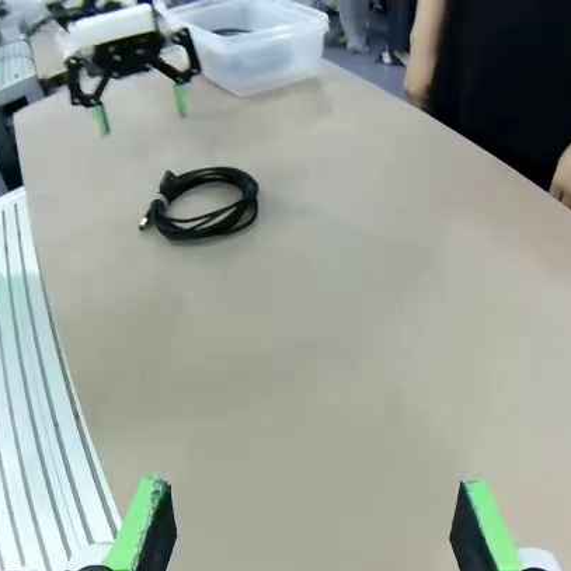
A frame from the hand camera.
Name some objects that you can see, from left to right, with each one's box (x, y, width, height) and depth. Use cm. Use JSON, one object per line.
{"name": "coiled black cable", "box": [139, 167, 119, 74], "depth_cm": 55.2}
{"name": "clear plastic bin", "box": [167, 0, 161, 97], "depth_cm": 69.7}

